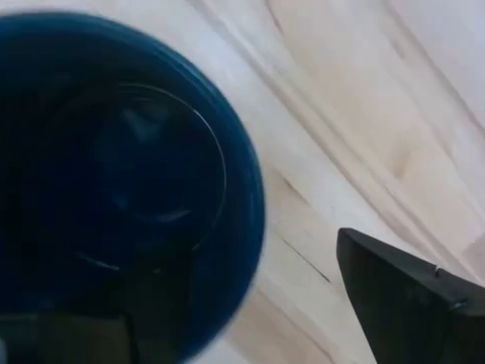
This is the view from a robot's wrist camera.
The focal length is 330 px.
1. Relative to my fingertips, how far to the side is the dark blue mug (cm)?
Left by 8 centimetres
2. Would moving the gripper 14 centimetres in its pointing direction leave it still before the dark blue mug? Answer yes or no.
No
